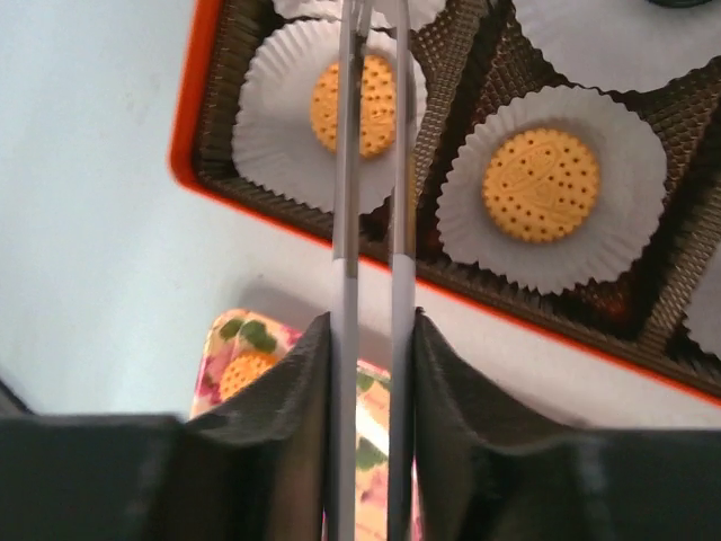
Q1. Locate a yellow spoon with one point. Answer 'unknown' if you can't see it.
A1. unknown

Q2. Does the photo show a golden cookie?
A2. Yes.

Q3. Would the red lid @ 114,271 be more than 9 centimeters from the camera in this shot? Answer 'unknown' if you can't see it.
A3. unknown

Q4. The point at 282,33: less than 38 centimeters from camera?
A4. Yes.

